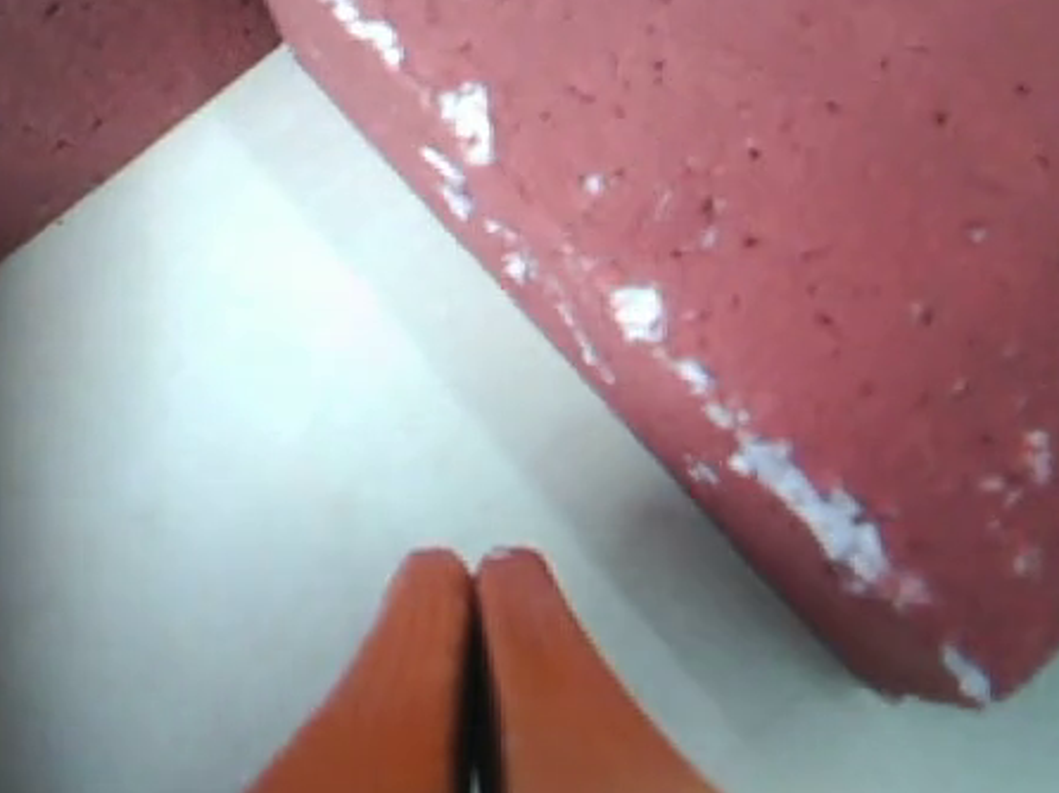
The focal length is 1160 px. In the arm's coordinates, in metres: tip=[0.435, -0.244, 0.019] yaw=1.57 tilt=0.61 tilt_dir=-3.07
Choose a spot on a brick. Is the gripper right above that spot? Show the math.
Brick: pixel (825, 117)
Spot straight below the gripper: (485, 640)
Error right in the image ~ 0.035 m
Error up in the image ~ 0.049 m
Image right, in the arm's axes = (cos(yaw), sin(yaw)) = (cos(1.57), sin(1.57)) = (0.001, 1.000)
Image up, in the arm's axes = (-sin(yaw), cos(yaw)) = (-1.000, 0.001)
Move = error right * image right + error up * image up = 0.035 * (0.001, 1.000) + 0.049 * (-1.000, 0.001) = (-0.049, 0.035) m
Goal = tip + move = (0.435, -0.244) + (-0.049, 0.035) = (0.386, -0.209) m
Distance to move = sqrt((-0.049)**2 + 0.035**2) = 0.060 m
Lined up (within 0.02 m)? 0.060 >= 0.02, so no
